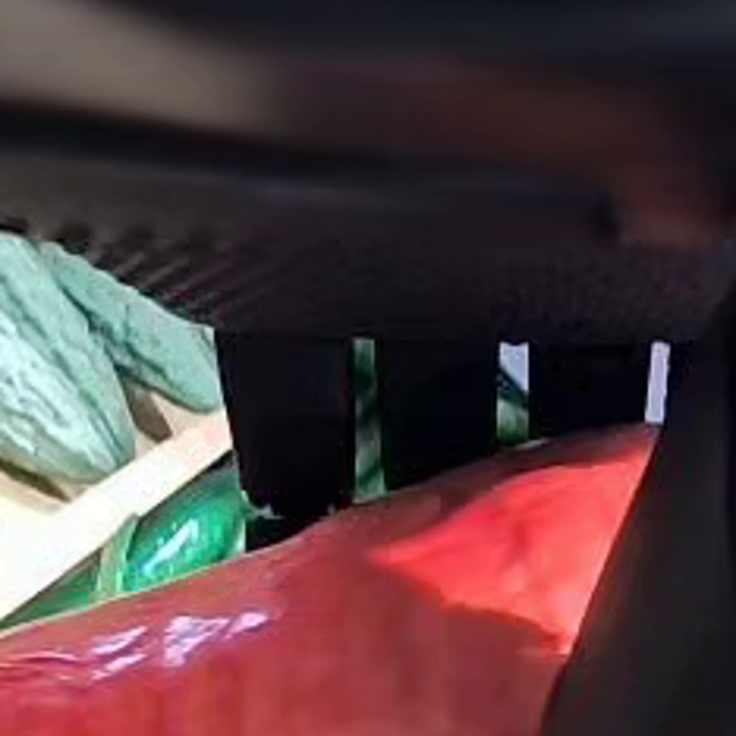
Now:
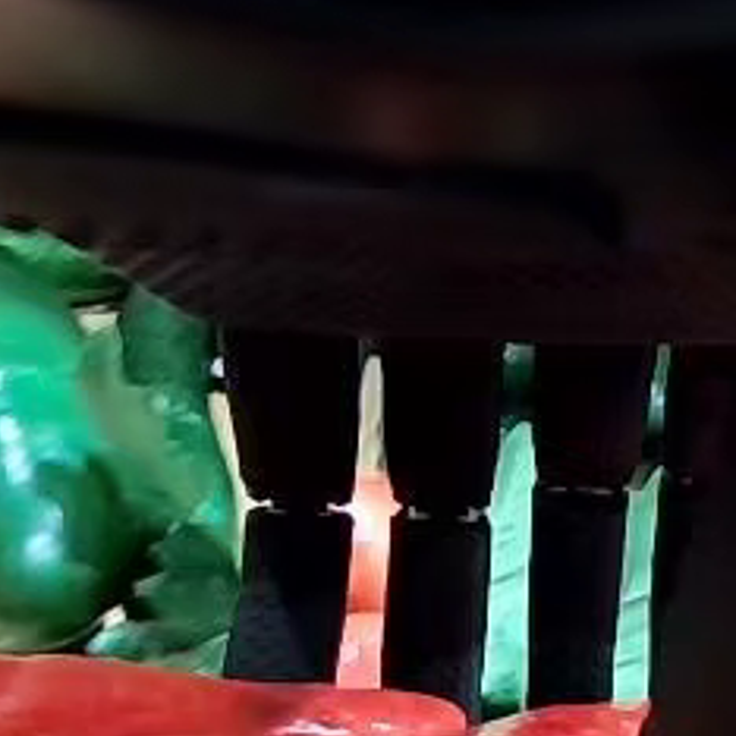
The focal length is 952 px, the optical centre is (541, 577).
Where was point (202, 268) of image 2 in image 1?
on the gripper
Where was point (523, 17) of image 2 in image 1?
on the gripper
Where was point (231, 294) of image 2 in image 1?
on the gripper
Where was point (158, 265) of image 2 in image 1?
on the gripper
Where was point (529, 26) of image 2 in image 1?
on the gripper
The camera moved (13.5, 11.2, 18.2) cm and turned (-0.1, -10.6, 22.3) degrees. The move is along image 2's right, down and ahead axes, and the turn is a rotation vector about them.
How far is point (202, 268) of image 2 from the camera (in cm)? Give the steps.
Match in image 1: it moves with the camera, so can't triangulate
Depth by eye ≈ 7.0 cm
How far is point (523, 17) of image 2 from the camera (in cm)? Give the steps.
Match in image 1: it moves with the camera, so can't triangulate
Depth by eye ≈ 4.3 cm
